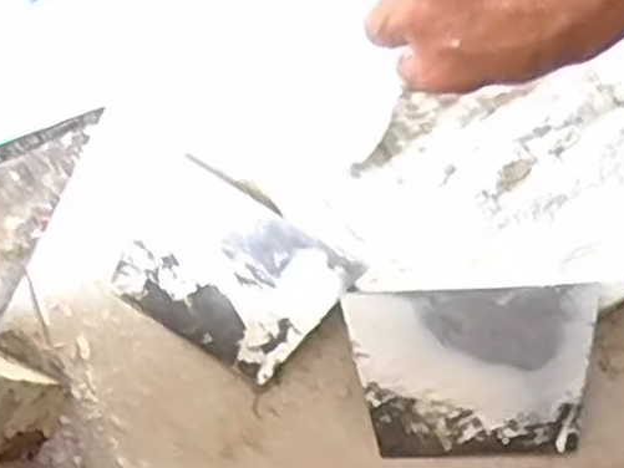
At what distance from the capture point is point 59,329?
561 mm

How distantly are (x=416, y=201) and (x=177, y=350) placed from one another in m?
0.175

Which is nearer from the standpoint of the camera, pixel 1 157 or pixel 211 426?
pixel 211 426

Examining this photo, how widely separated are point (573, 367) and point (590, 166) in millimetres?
124

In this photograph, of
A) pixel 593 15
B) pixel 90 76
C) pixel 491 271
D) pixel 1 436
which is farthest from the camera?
pixel 90 76

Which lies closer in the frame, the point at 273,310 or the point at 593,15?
the point at 593,15

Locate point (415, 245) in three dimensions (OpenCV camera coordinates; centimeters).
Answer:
(6.4, 0.7, 54.2)

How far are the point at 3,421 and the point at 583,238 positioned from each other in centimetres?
35.0

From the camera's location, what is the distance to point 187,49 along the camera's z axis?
625 mm

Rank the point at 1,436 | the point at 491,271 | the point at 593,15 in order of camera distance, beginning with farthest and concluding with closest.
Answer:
the point at 491,271
the point at 1,436
the point at 593,15

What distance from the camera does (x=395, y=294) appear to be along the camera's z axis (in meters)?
0.525

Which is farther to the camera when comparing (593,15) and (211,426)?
(211,426)

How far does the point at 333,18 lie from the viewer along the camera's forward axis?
59.1 centimetres

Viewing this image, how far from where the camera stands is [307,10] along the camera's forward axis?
1.978 ft

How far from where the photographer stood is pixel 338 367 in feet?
1.780

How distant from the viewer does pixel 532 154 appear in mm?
541

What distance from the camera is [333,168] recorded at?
56.1 cm

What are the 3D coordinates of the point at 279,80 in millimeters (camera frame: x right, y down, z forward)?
(-21, -102, 585)

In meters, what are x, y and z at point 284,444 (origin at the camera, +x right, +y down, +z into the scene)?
(-0.017, 0.128, 0.538)

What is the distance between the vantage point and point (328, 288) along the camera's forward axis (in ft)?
1.757

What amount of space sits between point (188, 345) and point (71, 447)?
94mm

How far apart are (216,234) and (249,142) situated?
6.5 centimetres

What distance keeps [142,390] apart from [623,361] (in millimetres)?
296
